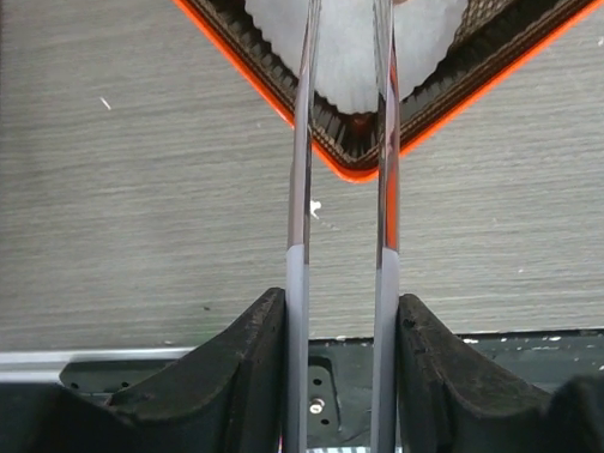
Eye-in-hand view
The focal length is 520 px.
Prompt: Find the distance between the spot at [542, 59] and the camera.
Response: ~239 millimeters

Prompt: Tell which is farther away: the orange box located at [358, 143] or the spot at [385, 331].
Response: the orange box located at [358, 143]

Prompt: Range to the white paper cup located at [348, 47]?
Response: ~238 millimeters

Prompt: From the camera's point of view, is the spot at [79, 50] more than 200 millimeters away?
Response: yep

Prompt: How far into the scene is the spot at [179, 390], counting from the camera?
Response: ~78 millimeters

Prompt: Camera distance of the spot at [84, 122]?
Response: ~295 millimeters

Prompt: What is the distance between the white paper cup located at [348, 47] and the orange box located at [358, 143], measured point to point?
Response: ~44 millimeters

